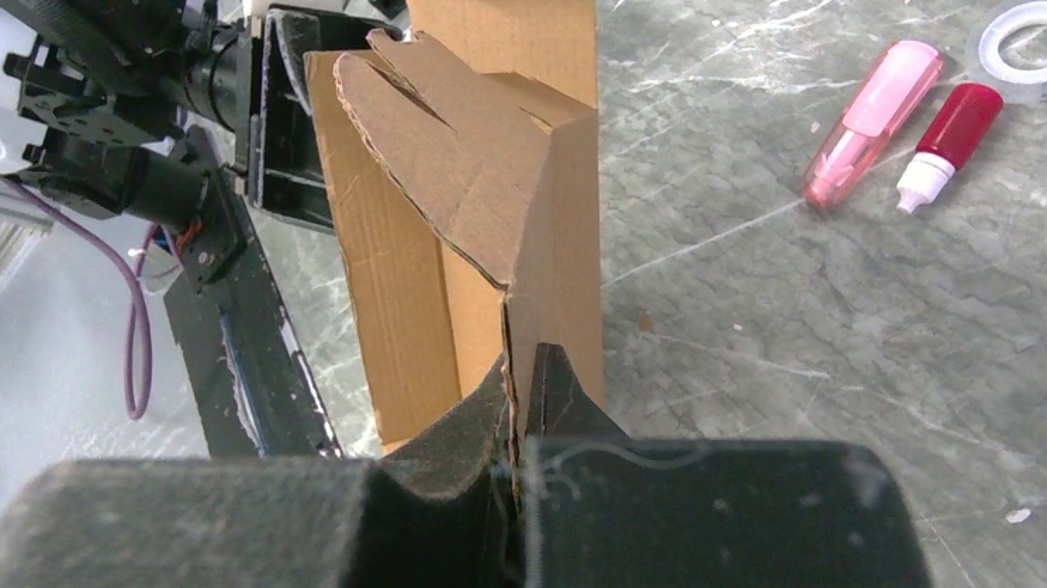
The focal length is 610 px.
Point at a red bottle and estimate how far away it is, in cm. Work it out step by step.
Position in the image: (966, 116)
Endpoints: (905, 209), (986, 86)
Span in pixels = √((986 − 905)² + (209 − 86)²) = 147 px
Actual span ≈ 6.0 cm
Depth = focal length × actual span ÷ span in pixels = 610 × 6.0 ÷ 147 = 24.9 cm
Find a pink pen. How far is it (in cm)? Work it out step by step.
Position in the image: (904, 73)
Endpoints: (807, 202), (925, 46)
Span in pixels = √((925 − 807)² + (202 − 46)²) = 196 px
Actual span ≈ 8.7 cm
Depth = focal length × actual span ÷ span in pixels = 610 × 8.7 ÷ 196 = 27.1 cm
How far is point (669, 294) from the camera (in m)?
0.32
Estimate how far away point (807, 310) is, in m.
0.28
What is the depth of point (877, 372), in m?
0.26
